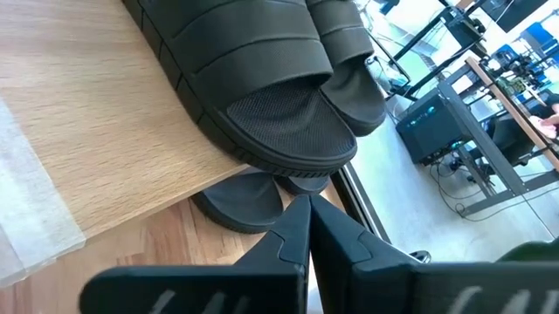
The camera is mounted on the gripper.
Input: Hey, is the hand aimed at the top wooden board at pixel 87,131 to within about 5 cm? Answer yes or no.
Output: No
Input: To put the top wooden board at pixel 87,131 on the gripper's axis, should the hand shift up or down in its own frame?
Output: Up
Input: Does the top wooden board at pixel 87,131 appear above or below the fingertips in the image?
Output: Above
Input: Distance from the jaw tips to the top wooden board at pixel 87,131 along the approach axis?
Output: ~0.030 m
